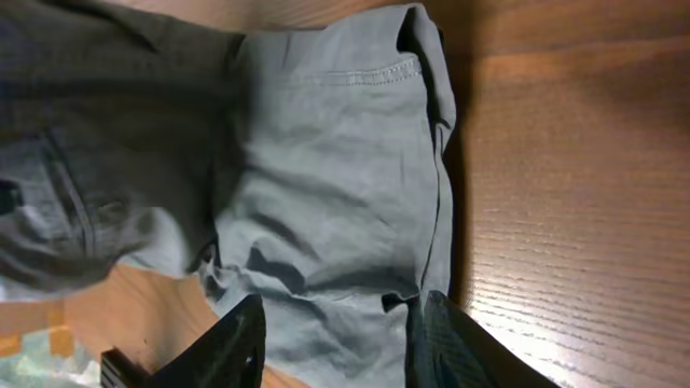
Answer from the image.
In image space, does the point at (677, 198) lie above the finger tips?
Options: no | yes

yes

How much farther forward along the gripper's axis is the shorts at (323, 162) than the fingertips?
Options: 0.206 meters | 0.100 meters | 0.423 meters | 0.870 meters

0.206 meters

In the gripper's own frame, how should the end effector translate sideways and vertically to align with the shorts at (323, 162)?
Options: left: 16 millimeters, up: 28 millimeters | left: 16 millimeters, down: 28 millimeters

left: 16 millimeters, down: 28 millimeters

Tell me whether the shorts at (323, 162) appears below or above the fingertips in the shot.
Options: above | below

above

